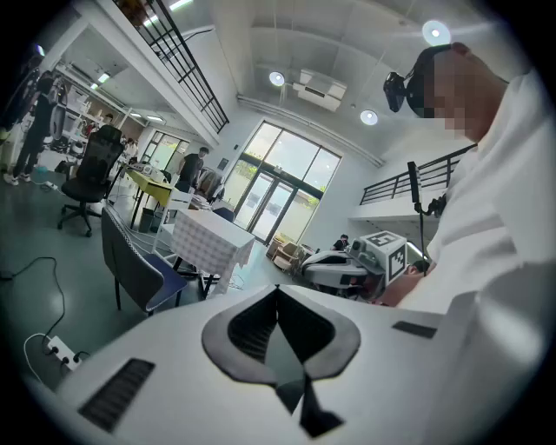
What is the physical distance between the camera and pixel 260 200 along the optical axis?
15.405 ft

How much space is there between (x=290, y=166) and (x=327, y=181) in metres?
1.493

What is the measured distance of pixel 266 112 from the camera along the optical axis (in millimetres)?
4395

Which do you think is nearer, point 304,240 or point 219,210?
point 219,210

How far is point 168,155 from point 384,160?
8861mm

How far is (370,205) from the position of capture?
3.399 meters

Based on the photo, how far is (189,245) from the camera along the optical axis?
3.383 feet

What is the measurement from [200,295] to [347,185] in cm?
511.3

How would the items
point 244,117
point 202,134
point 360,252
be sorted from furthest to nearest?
point 244,117, point 202,134, point 360,252

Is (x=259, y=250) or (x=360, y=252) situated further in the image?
(x=259, y=250)

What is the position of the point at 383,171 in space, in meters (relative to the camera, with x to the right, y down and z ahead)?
(3.679, -1.802, 3.661)

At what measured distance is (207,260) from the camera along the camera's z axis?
1.019 metres

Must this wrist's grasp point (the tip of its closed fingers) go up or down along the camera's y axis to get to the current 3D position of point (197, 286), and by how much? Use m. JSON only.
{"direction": "down", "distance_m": 0.692}

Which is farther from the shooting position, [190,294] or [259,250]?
[259,250]

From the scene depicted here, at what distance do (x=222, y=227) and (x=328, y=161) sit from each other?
15.819ft

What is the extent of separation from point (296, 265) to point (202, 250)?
2618 millimetres

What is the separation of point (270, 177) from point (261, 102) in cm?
298.9

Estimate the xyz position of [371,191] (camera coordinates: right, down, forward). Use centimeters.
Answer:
(325.4, -110.6, 392.9)

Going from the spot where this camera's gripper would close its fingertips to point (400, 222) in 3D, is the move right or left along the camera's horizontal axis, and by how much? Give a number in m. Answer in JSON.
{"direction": "right", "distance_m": 2.970}

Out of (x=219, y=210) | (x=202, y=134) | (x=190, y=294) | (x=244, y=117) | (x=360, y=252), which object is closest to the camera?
(x=360, y=252)

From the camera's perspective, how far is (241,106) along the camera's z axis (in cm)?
440.0

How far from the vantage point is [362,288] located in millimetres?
212

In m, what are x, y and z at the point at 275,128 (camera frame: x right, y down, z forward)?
(-0.063, -3.849, 4.625)

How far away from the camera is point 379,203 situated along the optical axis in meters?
3.055

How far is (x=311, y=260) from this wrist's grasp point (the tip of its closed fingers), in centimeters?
15.2

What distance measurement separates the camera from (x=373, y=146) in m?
3.898

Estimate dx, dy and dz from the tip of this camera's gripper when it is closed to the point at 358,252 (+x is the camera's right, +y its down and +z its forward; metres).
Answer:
(0.170, 0.010, 0.149)
